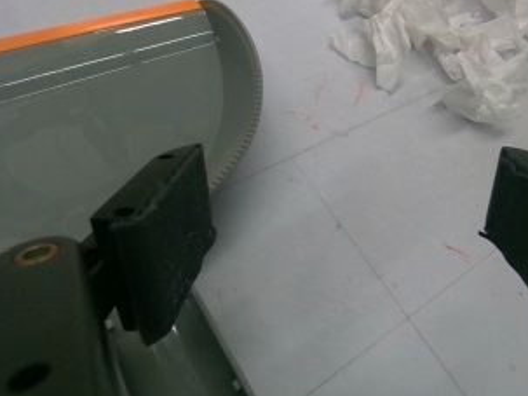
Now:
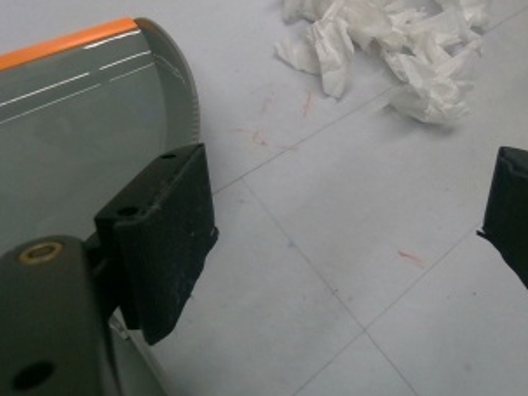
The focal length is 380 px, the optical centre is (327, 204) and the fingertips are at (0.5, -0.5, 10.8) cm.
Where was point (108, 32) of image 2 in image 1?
[165, 12]
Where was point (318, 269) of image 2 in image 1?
[363, 253]
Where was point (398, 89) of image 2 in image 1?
[450, 88]
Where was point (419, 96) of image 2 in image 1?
[473, 94]
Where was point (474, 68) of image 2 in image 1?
[526, 75]
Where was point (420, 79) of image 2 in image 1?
[476, 76]
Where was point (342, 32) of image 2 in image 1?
[400, 27]
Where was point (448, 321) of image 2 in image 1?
[493, 318]
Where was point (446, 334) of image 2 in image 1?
[491, 330]
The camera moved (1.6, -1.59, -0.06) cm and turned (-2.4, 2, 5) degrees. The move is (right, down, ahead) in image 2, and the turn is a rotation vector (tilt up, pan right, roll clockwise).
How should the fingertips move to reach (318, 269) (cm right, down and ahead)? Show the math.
Match in image 1: (363, 253)
Lens distortion: small
Without the rotation = (363, 253) rotated by (2.4, -2, -5) degrees = (353, 234)
Disparity in x = 353 − 318 = 35 px
Pixels from centre = 353 − 327 = 26 px
Depth = (focal length × move right − pixels from centre × move ahead) ÷ disparity = (380 × 1.6 − 26 × (-0.06)) ÷ 35 = (608 − (-1.56)) ÷ 35 = 609.56 ÷ 35 = 17.4 cm
Right of the camera = (x − centre x) × depth ÷ focal length = (318 − 327) × 17.4 ÷ 380 = -0.4 cm
Down from the camera = (y − centre y) × depth ÷ focal length = (269 − 204) × 17.4 ÷ 380 = 3.0 cm
Offset = (right, down, depth) − fingertips = (-0.4, 3.0, 17.4) − (0.5, -0.5, 10.8) = (-0.9, 3.5, 6.6) cm
Would the fingertips close on that exact spot? no
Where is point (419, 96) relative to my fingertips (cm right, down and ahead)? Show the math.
Match in image 1: (473, 94)
Lens distortion: small
Without the rotation = (473, 94) rotated by (2.4, -2, -5) degrees = (449, 66)
Disparity in x = 449 − 419 = 30 px
Pixels from centre = 449 − 327 = 122 px
Depth = (focal length × move right − pixels from centre × move ahead) ÷ disparity = (380 × 1.6 − 122 × (-0.06)) ÷ 30 = (608 − (-7.32)) ÷ 30 = 615.32 ÷ 30 = 20.5 cm
Right of the camera = (x − centre x) × depth ÷ focal length = (419 − 327) × 20.5 ÷ 380 = 5.0 cm
Down from the camera = (y − centre y) × depth ÷ focal length = (96 − 204) × 20.5 ÷ 380 = -5.8 cm
Offset = (right, down, depth) − fingertips = (5.0, -5.8, 20.5) − (0.5, -0.5, 10.8) = (4.5, -5.3, 9.7) cm
Would the fingertips close on that exact spot? no
